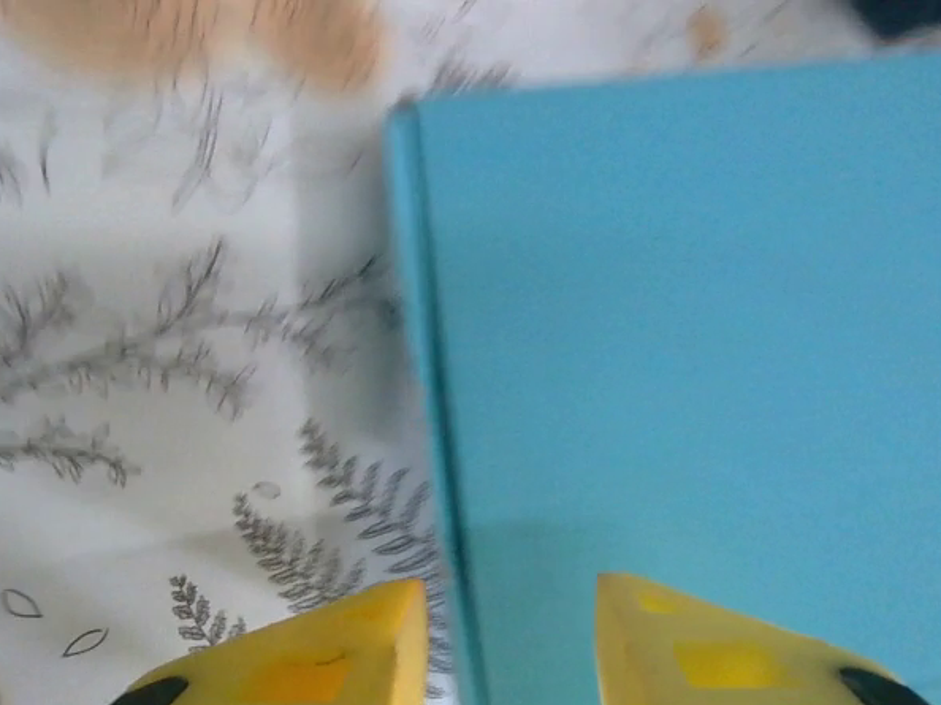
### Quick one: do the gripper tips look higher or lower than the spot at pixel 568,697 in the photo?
higher

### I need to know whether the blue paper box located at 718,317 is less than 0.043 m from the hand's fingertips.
no

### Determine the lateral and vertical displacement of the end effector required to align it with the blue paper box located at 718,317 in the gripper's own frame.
0.038 m right / 0.033 m up

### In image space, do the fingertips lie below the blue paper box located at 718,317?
yes

